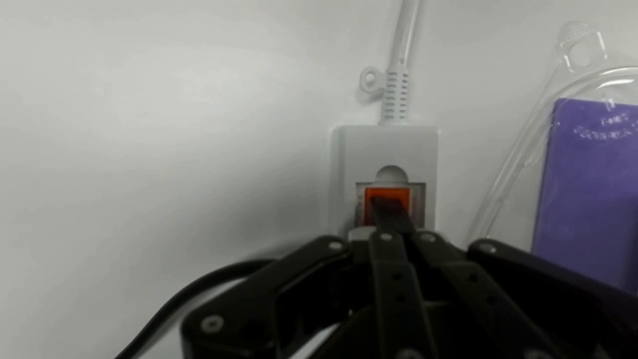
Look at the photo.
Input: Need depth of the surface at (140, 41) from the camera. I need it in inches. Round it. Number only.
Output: 7
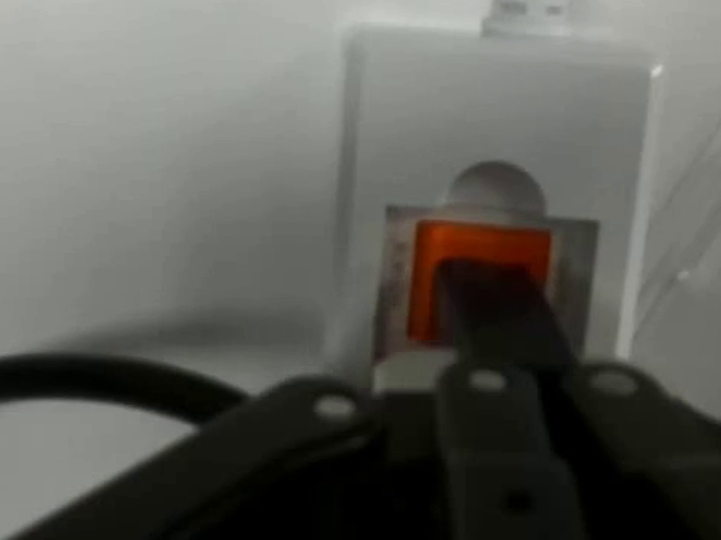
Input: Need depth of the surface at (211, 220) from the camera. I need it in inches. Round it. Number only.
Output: 8
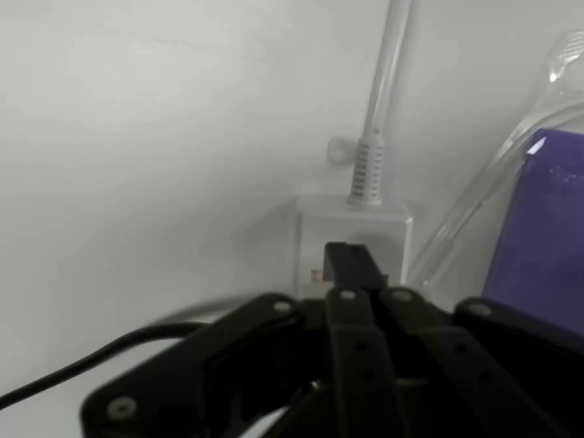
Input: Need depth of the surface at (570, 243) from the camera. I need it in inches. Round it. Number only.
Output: 10
